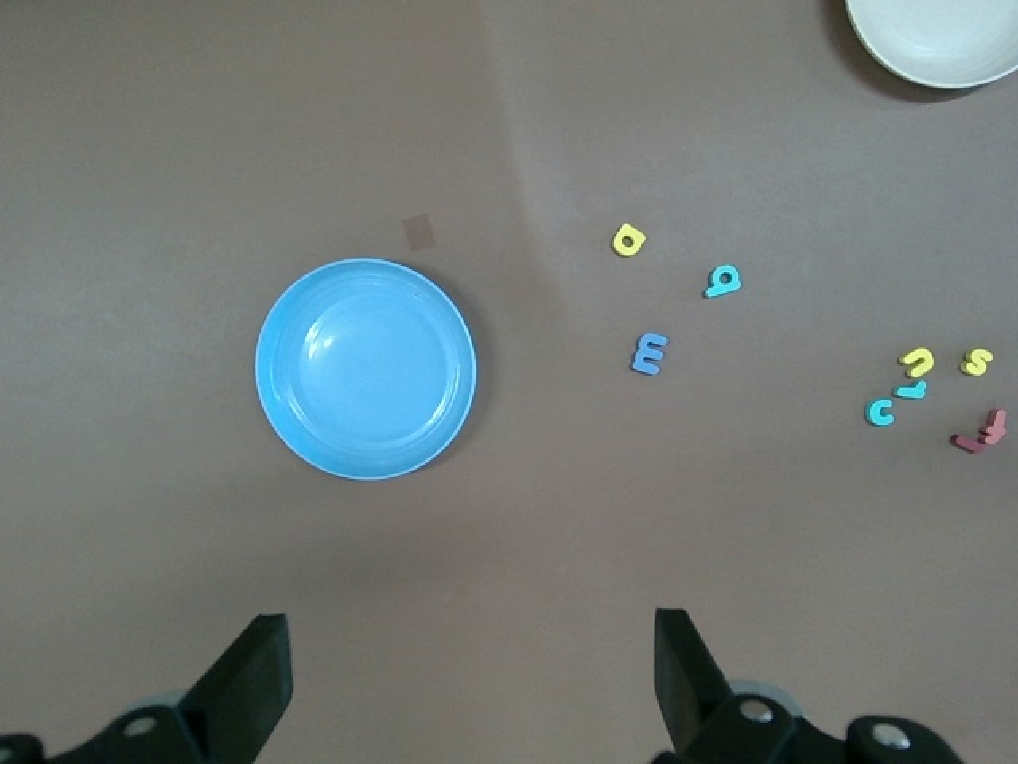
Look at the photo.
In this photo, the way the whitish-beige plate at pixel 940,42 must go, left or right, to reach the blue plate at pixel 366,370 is left.
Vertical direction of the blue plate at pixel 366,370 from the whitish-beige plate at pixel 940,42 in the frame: down
